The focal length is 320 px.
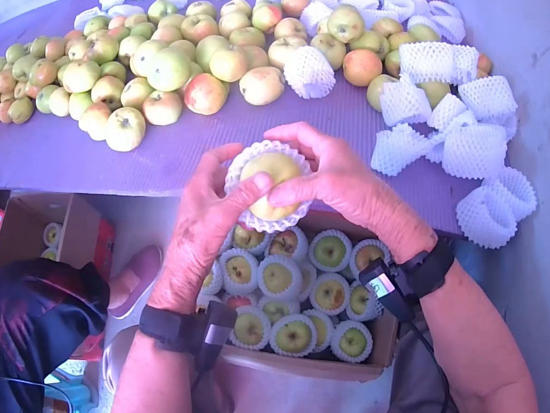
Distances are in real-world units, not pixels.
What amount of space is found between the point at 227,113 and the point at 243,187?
0.803ft

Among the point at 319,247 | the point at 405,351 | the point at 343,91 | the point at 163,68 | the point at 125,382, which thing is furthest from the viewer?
the point at 319,247

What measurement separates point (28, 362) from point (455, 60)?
0.83m

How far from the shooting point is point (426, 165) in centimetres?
41.9

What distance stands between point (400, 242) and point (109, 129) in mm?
416

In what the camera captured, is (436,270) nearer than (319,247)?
Yes

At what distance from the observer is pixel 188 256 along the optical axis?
0.857 ft

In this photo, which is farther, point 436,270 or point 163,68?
point 163,68

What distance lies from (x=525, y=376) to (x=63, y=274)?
68.6cm

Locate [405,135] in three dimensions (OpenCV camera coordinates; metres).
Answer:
(0.164, -0.094, 0.378)

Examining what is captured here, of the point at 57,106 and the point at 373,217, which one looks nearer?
the point at 373,217

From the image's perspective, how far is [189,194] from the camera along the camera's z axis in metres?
0.29

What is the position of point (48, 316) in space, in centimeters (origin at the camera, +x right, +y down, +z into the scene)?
(-39.3, 17.4, 42.8)

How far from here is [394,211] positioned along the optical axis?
0.26 m

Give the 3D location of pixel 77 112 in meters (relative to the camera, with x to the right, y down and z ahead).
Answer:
(-0.345, -0.181, 0.476)

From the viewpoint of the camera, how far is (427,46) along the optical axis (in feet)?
1.26

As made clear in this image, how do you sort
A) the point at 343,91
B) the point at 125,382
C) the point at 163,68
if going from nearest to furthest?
1. the point at 125,382
2. the point at 163,68
3. the point at 343,91

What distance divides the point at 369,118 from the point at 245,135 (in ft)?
0.62

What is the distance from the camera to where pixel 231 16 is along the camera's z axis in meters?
0.52

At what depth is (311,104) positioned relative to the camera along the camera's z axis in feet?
1.55

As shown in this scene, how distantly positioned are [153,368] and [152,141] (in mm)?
339

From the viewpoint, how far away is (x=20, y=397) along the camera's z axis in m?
0.35

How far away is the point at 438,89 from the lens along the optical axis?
1.412ft
